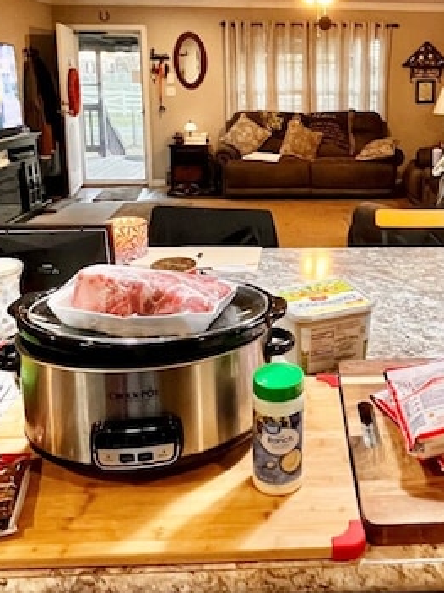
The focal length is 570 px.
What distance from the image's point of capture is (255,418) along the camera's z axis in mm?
837

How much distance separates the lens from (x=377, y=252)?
77.2 inches

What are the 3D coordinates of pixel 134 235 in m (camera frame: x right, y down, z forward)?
(-0.22, -0.18, 1.58)

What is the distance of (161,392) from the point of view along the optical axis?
847 mm

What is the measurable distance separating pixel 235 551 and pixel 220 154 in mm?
6697

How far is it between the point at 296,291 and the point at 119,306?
44 centimetres

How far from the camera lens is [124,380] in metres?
0.84

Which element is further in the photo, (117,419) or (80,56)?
(80,56)

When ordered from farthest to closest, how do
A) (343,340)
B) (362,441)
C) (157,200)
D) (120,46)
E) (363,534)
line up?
(120,46) → (157,200) → (343,340) → (362,441) → (363,534)

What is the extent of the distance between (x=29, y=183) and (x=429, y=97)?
16.9ft

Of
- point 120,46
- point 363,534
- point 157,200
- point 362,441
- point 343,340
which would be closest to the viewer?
point 363,534

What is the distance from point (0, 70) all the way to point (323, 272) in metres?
5.35

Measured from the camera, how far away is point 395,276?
1.73m

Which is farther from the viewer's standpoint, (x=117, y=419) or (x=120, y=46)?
(x=120, y=46)

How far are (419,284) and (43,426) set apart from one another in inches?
44.1

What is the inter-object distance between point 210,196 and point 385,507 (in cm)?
669

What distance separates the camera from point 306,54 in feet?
23.8

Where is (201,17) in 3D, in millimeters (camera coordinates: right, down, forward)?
(-272, -3764, 7222)

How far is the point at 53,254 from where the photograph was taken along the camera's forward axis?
1.55 metres

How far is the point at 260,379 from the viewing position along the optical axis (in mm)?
795

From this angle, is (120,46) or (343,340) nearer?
(343,340)

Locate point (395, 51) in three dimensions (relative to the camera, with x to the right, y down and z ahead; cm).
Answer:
(238, -337, 704)

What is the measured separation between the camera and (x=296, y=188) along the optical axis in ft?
22.6
